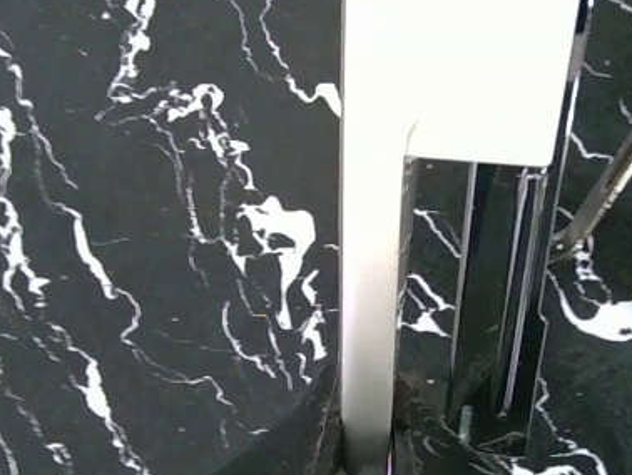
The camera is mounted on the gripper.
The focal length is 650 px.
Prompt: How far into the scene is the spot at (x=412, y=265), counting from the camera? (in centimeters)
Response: 24.8cm

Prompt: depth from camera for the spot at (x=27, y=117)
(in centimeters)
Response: 37.1cm

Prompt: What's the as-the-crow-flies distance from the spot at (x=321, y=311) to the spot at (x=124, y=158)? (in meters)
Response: 0.135m

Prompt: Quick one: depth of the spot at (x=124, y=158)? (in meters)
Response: 0.331m

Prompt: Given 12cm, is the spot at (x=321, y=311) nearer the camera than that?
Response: no

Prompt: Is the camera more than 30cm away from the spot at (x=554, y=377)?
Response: no

